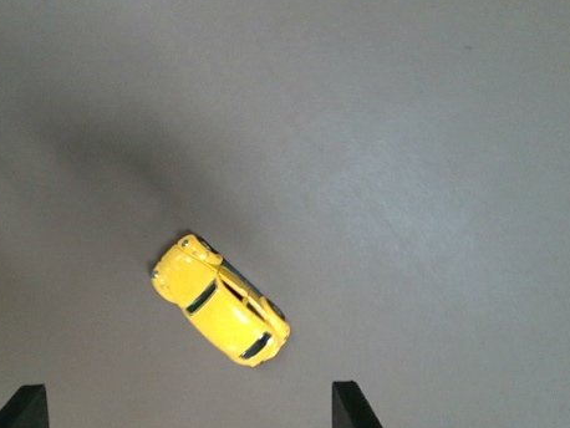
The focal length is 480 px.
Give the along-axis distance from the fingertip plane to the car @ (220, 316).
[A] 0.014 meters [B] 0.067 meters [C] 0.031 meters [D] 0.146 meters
D
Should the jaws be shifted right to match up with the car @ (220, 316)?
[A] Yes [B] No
A
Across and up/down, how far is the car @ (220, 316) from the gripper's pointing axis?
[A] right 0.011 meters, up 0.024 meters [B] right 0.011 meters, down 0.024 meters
B
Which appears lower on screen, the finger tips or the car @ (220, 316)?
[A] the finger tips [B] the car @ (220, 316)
A
